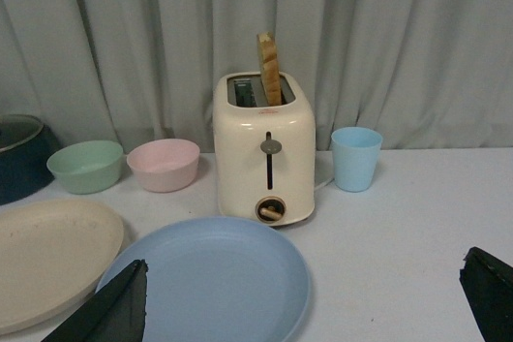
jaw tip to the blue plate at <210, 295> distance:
0.35 metres
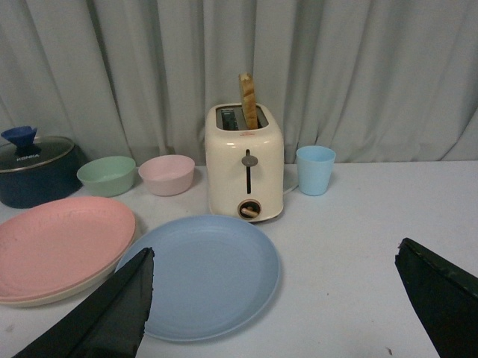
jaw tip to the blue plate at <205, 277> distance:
0.35 metres
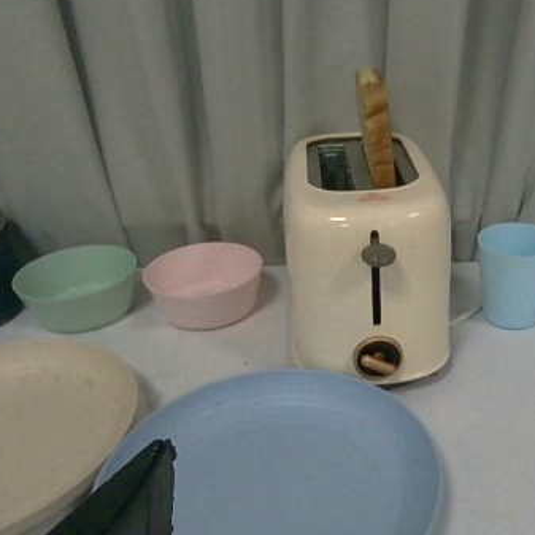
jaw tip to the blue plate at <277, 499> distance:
0.35 metres
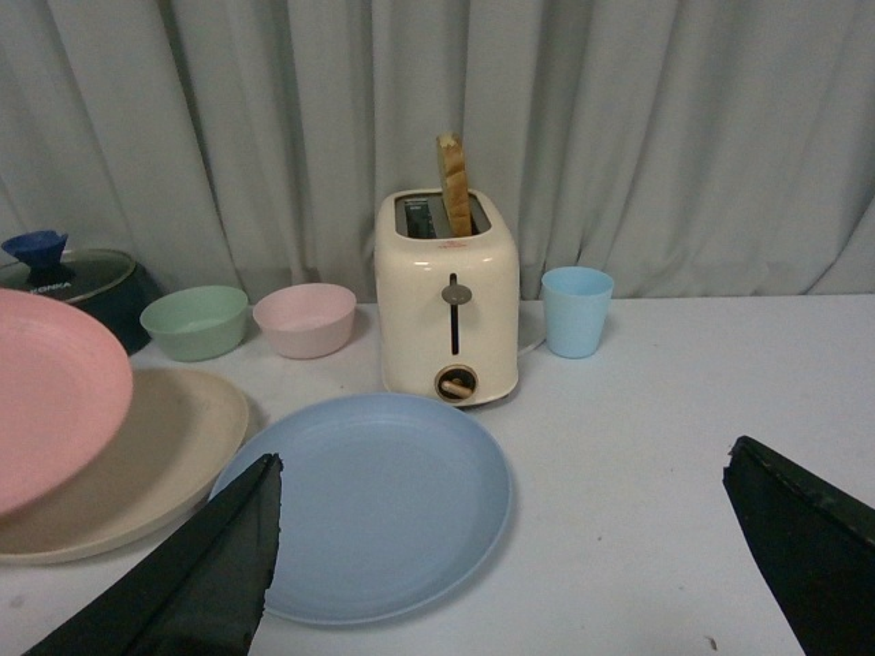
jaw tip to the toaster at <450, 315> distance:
0.37 metres
